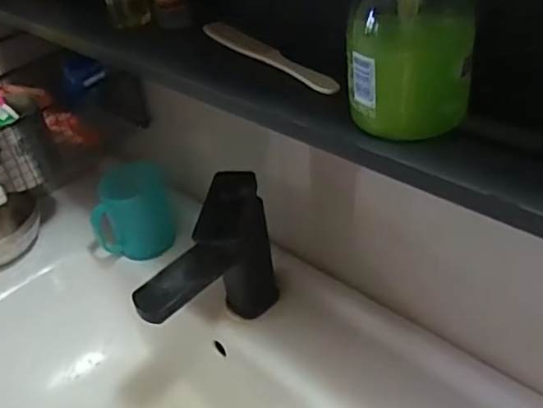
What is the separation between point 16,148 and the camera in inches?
26.07

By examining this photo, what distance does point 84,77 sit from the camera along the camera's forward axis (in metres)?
0.669

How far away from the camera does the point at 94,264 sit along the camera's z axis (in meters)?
0.753

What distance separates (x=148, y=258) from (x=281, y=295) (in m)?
0.204

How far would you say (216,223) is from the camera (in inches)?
20.47

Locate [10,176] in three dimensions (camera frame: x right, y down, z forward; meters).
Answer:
(-0.305, -0.032, 0.672)

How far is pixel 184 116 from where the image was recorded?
2.534 feet

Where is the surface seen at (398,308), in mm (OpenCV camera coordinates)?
(130, 107, 594)

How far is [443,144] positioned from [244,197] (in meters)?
0.239

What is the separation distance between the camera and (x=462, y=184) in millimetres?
314

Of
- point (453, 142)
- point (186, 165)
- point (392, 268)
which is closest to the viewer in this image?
point (453, 142)

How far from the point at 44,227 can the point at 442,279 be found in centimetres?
57.2

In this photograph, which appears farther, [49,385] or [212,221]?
[49,385]

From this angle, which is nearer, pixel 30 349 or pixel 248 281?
pixel 248 281

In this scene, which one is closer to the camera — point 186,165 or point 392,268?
point 392,268

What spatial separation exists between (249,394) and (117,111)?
1.384 ft

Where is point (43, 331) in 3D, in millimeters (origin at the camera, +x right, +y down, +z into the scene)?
(-283, 159, 716)

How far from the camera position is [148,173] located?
71.9cm

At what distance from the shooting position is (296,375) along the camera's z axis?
1.916ft

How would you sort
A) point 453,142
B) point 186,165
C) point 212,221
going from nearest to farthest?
point 453,142 < point 212,221 < point 186,165

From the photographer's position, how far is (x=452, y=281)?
55.7 cm

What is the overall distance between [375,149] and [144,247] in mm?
465

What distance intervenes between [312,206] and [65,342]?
356mm
